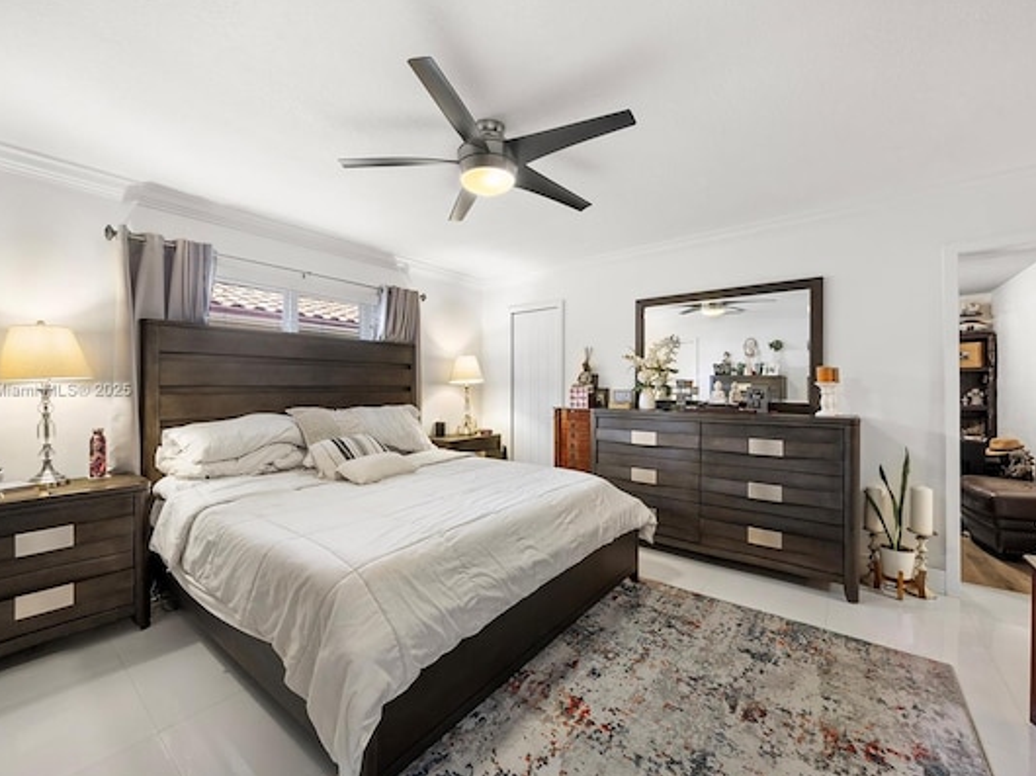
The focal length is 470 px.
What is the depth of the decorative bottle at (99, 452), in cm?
261.0
